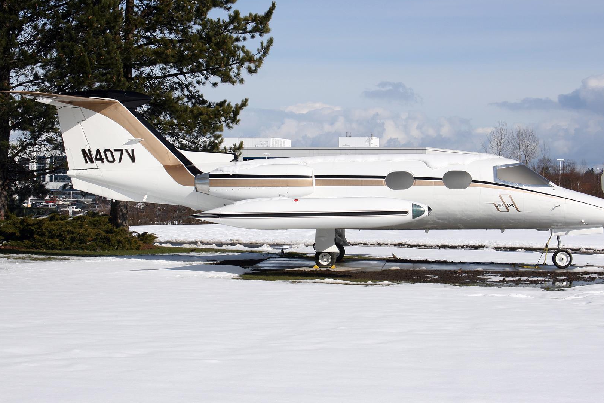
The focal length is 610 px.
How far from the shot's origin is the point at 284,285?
1325cm

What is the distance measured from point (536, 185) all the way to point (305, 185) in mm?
6116

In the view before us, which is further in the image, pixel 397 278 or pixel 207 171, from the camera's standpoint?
pixel 207 171

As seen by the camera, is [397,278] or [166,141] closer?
[397,278]

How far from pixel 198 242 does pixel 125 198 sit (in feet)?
28.2

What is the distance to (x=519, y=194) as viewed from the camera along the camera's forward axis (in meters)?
15.9

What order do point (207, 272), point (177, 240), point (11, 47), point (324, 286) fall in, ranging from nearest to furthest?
point (324, 286)
point (207, 272)
point (11, 47)
point (177, 240)

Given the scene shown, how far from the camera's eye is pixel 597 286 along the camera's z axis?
11.9 m

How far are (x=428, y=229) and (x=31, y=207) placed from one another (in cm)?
2454

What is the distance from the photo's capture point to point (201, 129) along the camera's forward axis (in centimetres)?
2333

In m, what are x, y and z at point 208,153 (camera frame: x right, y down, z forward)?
(-2.67, -1.38, 17.60)

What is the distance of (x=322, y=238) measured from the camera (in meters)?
16.5

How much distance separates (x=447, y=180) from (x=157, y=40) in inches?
510

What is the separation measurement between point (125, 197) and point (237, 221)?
4588mm

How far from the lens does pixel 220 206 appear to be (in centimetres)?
1750

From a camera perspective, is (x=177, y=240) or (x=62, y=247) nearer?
(x=62, y=247)

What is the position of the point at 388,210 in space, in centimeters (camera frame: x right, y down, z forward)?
(214, 21, 1513)

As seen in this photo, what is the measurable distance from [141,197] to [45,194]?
9.07m

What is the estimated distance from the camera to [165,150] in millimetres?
17499

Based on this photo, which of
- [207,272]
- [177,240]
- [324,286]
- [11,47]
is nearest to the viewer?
[324,286]

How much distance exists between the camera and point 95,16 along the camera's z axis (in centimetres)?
2083

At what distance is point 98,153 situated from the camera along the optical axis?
699 inches

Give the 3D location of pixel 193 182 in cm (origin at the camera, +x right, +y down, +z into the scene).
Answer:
(-306, -54, 1738)
